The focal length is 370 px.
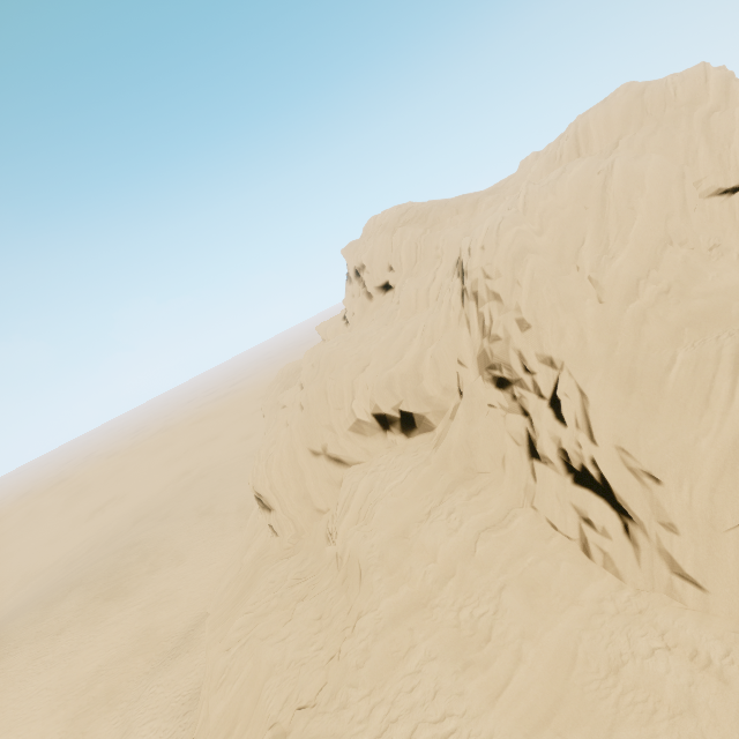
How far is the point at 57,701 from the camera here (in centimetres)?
2956

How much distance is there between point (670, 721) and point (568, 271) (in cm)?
1566

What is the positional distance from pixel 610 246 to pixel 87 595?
60.2 metres

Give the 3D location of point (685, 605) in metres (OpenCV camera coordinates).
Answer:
(9.39, 7.02, 10.98)

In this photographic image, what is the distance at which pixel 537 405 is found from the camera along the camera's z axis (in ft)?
52.2

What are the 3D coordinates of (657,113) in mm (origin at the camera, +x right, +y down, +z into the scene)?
(16495, -14644, 21156)

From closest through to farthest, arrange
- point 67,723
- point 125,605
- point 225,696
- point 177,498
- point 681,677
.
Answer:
point 681,677 < point 225,696 < point 67,723 < point 125,605 < point 177,498

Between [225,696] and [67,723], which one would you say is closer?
[225,696]

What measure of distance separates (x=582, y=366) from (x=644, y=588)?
755cm

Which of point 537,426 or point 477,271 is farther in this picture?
point 477,271

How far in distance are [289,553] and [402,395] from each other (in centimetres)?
1332

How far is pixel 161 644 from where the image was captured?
108ft

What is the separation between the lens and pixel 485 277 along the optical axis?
676 inches

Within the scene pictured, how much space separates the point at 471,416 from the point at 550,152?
66.0 ft

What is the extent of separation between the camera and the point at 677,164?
1919 centimetres

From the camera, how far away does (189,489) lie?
75.7 meters

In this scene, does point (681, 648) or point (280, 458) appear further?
point (280, 458)

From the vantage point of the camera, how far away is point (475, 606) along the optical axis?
12.3 metres

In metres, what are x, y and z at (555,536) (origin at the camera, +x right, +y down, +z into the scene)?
(7.20, 6.44, 14.26)

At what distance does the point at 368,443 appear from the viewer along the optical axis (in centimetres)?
2111

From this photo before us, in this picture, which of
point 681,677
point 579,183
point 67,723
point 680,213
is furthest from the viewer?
point 67,723

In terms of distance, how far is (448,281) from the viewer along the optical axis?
69.0 feet

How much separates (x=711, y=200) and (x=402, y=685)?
85.2 feet
